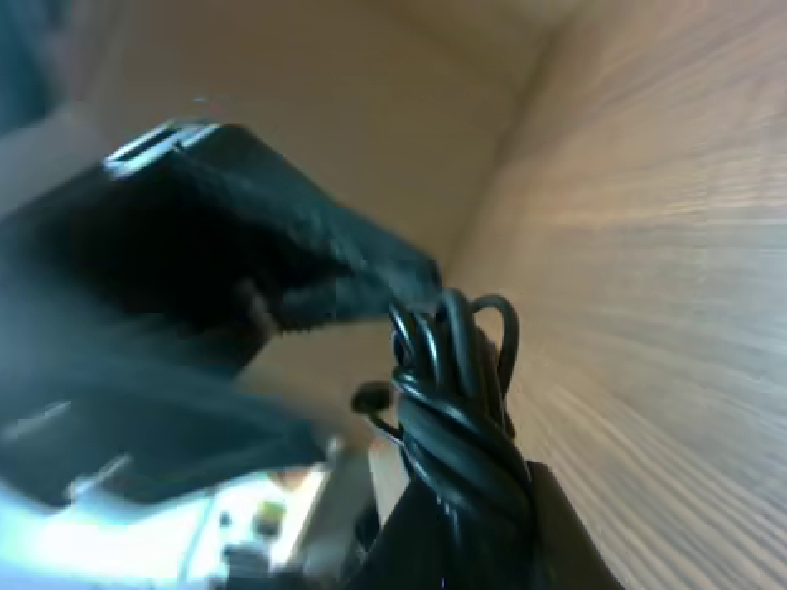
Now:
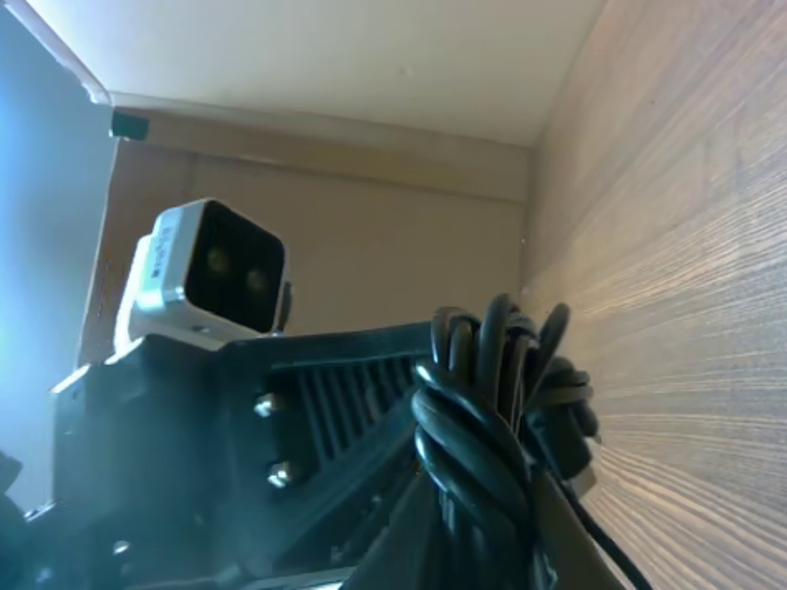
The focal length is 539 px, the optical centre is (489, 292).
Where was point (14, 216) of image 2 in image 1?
out of view
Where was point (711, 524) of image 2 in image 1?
[617, 443]
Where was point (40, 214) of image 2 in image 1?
out of view
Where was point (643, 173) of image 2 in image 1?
[674, 92]
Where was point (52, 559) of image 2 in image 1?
moved
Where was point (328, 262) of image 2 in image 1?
[302, 71]
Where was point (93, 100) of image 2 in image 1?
out of view
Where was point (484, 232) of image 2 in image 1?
[475, 102]
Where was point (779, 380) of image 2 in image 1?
[742, 334]
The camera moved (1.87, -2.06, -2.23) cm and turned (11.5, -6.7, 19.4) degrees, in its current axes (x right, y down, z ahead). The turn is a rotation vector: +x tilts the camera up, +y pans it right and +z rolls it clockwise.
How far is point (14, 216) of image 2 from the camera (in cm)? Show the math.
Same point in image 1: out of view, so can't triangulate
Depth by eye ≈ 179.0 cm
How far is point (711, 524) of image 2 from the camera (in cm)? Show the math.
Same point in image 1: (617, 443)
Lens distortion: small
With the camera's turn undone = (617, 443) rotated by (-11.5, 6.7, -19.4) degrees = (765, 505)
Parallax in x = 765 - 711 = 54 px
Pixels from centre = 765 - 489 = 276 px
Depth = (focal length × move right - pixels from centre × move ahead) / parallax = (539 × 1.87 - 276 × (-2.23)) / 54 = (1007.93 - (-615.48)) / 54 = 1623.41 / 54 = 30.1 cm
